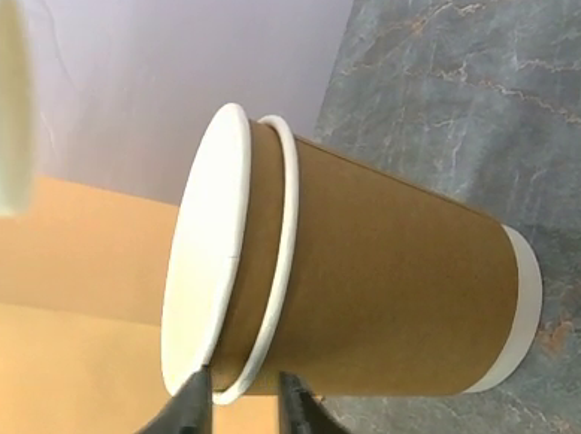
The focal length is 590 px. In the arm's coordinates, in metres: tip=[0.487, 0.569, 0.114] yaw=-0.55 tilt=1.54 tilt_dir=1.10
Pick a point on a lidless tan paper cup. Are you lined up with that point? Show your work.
Lidless tan paper cup: at (323, 269)
Where the gripper would land if it went straight down: (249, 386)
Offset right in the image ≈ 0.026 m
Offset up in the image ≈ 0.022 m
Image right, in the arm's axes = (cos(yaw), sin(yaw)) = (cos(-0.55), sin(-0.55)) = (0.853, -0.523)
Image up, in the arm's axes = (-sin(yaw), cos(yaw)) = (0.523, 0.853)
Move = offset right × image right + offset up × image up = 0.026 × (0.853, -0.523) + 0.022 × (0.523, 0.853) = (0.034, 0.005) m
New position = tip + move = (0.487, 0.569) + (0.034, 0.005) = (0.521, 0.574) m
Length of the move = √(0.034² + 0.005²) = 0.034 m
Lined up (within 0.02 m)? 0.034 ≥ 0.02, so no
